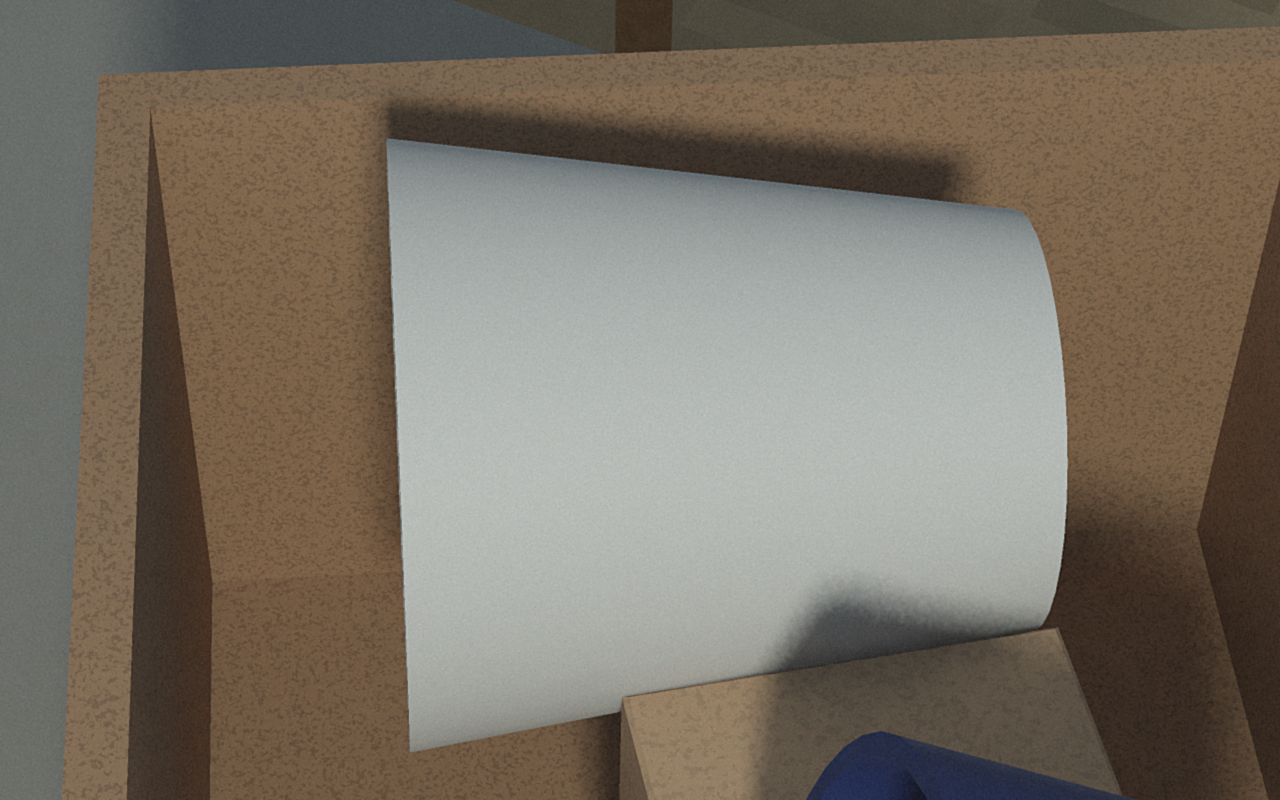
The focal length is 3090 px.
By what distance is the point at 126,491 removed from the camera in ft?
1.405

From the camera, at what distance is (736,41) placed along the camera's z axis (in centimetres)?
169.1

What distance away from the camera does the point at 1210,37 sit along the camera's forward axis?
49.7cm

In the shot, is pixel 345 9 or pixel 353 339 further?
pixel 345 9

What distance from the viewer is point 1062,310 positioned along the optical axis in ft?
1.748

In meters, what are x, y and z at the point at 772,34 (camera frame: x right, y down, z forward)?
(0.073, -0.200, 1.695)

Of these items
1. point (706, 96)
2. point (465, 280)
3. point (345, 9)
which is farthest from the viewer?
point (345, 9)

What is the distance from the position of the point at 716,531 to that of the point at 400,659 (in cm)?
15.3

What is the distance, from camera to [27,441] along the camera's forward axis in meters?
0.594

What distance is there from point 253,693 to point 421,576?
151 millimetres

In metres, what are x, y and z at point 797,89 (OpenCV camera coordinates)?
(0.025, -0.049, 0.490)

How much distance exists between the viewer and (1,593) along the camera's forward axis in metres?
0.569

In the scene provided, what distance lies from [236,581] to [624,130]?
129mm

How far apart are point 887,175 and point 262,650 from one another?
14.5 centimetres

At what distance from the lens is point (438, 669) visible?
0.417 m

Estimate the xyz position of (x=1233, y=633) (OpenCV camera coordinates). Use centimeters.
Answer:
(10.7, 4.2, 55.7)

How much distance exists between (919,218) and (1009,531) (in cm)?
4.7

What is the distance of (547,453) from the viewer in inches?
16.08

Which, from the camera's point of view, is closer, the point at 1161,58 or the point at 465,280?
the point at 465,280

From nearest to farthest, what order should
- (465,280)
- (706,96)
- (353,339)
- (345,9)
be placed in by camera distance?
(465,280) < (706,96) < (353,339) < (345,9)

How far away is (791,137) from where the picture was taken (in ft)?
1.632

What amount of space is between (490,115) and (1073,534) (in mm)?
155

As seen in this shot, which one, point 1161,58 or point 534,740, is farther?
point 534,740
